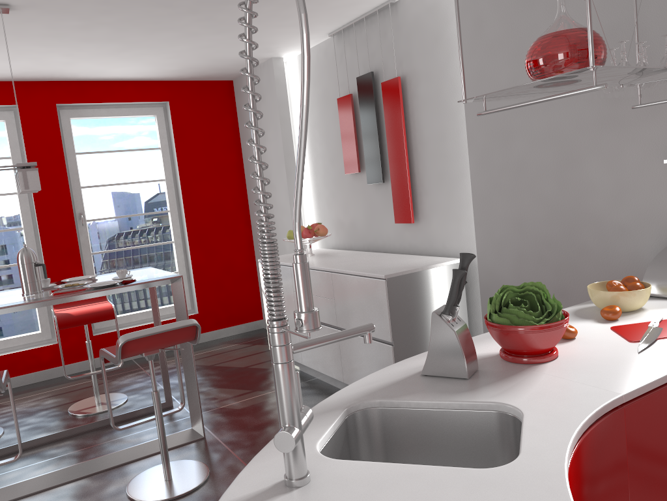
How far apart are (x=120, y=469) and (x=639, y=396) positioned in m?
2.78

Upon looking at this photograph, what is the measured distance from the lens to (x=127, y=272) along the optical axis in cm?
351

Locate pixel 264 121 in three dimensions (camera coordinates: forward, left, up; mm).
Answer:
(5432, 646, 1210)

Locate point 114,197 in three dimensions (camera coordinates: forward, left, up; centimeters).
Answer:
(549, 208, 50)

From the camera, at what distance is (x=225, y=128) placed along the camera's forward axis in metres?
5.90

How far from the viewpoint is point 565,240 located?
2795mm

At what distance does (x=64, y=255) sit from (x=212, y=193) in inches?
58.8

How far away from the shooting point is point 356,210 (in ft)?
15.4

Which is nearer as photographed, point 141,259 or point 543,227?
point 543,227

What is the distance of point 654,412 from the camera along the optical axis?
1372mm

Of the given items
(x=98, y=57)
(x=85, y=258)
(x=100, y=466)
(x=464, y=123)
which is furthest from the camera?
(x=85, y=258)

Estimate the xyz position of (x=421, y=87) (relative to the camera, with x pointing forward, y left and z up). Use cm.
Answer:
(381, -58, 108)

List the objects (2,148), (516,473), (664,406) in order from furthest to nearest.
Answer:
1. (2,148)
2. (664,406)
3. (516,473)

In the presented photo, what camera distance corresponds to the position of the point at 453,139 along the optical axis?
3.63 metres

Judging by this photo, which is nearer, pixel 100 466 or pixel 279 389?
pixel 279 389

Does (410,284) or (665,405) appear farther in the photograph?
(410,284)

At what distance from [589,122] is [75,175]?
14.5ft

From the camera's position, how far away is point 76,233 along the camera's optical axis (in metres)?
5.22

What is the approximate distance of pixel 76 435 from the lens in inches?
148

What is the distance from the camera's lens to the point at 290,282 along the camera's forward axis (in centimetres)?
439

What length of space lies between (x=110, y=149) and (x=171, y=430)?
296cm

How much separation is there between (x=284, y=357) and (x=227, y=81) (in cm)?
531

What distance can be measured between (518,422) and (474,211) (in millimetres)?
2113
